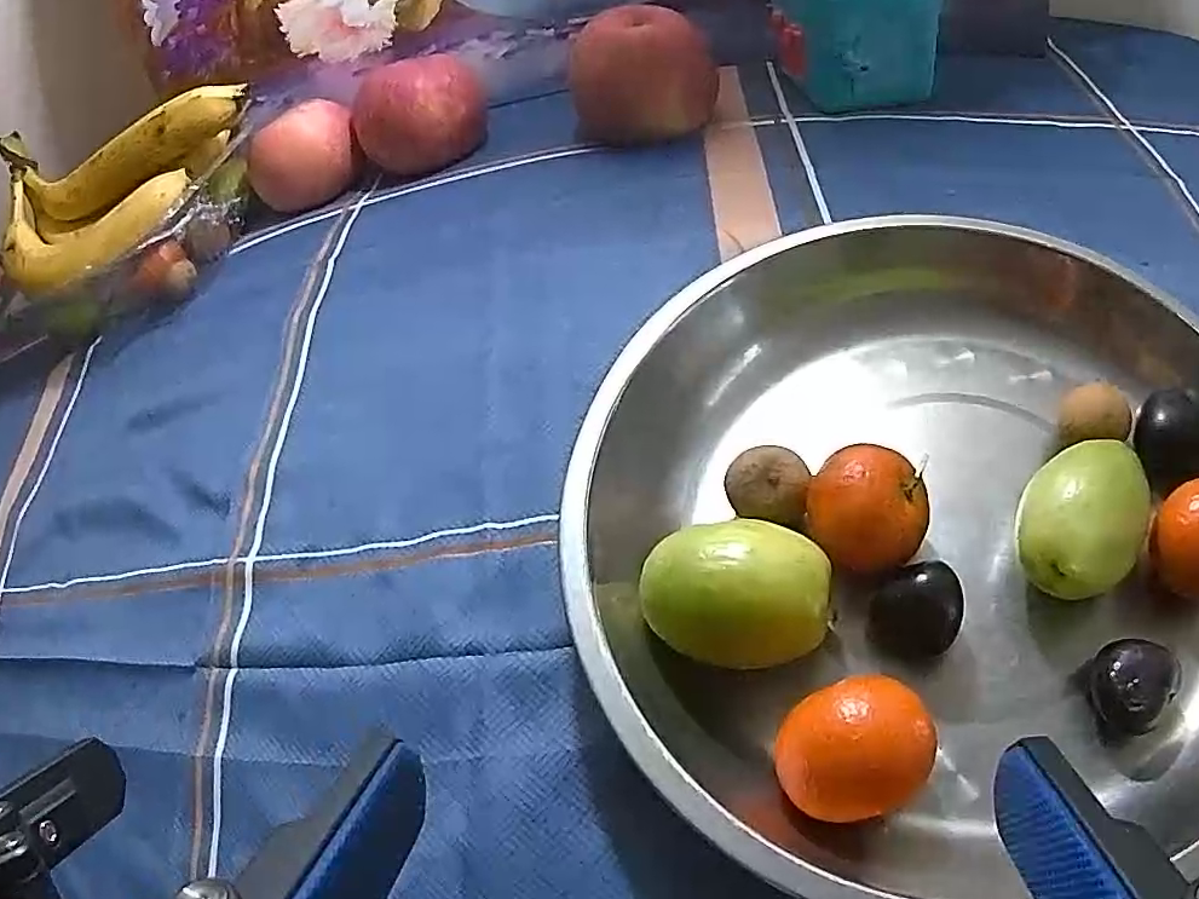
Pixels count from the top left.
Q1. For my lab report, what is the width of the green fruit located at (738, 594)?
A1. about 4.8 cm

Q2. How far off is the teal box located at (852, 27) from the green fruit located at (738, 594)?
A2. about 29.5 cm

